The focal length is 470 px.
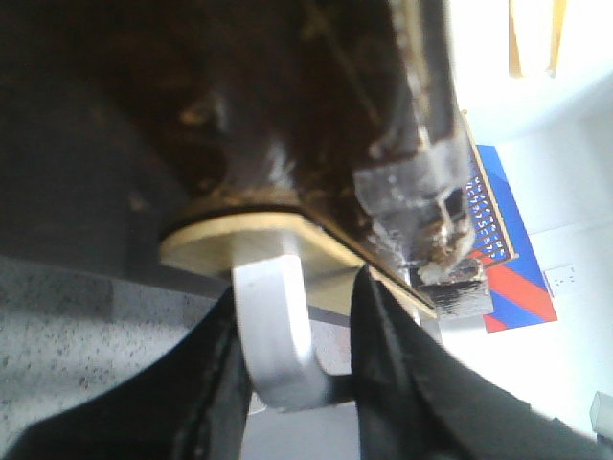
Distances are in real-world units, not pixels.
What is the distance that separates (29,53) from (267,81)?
2.6cm

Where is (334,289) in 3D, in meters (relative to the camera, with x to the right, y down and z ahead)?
(0.008, 0.024, 0.136)

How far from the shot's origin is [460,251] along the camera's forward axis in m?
0.19

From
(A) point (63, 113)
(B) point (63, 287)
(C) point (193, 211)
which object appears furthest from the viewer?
(B) point (63, 287)

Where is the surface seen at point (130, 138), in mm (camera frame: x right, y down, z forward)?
(-24, -10, 64)

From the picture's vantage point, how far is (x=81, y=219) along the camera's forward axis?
0.08 meters

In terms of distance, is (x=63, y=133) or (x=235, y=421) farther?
(x=235, y=421)

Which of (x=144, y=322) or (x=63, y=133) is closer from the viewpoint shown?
(x=63, y=133)

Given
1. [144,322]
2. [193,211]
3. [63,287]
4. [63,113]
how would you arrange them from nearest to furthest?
[63,113]
[193,211]
[63,287]
[144,322]

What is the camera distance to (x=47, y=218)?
8.0cm

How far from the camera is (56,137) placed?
62 millimetres

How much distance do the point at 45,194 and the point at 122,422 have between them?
0.04 m

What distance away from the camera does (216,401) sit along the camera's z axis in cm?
7.9

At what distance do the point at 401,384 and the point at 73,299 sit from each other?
0.666 ft

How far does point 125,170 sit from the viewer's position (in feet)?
0.23

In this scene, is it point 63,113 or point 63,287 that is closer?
point 63,113

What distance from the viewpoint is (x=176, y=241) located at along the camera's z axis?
0.275 feet

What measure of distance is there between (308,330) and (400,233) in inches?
1.80

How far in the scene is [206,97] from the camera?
0.06 meters

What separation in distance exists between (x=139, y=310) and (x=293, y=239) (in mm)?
221

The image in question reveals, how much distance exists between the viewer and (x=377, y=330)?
0.10 meters

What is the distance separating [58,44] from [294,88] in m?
0.03

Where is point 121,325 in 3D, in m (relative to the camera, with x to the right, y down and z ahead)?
(-0.103, 0.065, 0.262)
